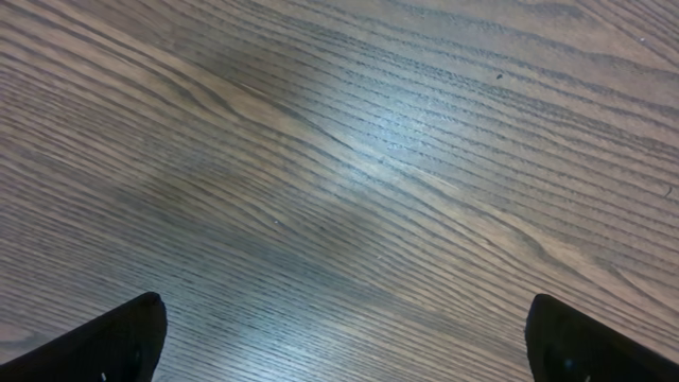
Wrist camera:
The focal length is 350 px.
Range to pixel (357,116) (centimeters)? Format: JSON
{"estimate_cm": 18.4}
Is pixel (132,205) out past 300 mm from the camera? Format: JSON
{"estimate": false}
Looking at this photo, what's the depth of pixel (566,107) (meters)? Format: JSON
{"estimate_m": 0.198}
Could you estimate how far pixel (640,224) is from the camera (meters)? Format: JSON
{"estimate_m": 0.216}
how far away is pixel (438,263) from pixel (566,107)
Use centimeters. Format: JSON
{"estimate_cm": 11.7}
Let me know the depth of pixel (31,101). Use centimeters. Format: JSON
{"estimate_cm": 16.4}
